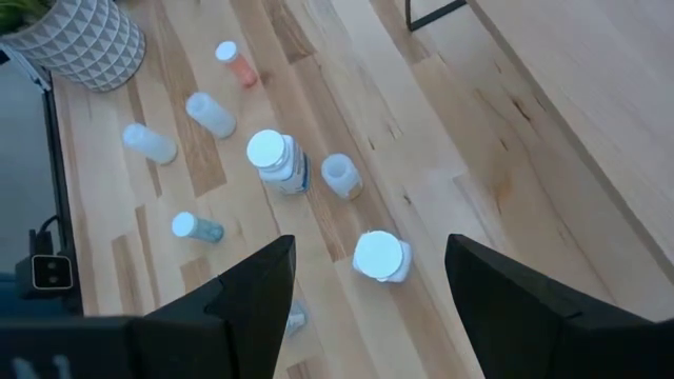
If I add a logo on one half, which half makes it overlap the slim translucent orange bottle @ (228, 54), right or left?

Left.

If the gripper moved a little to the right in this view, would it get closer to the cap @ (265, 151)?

No.

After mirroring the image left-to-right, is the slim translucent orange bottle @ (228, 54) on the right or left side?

Right.

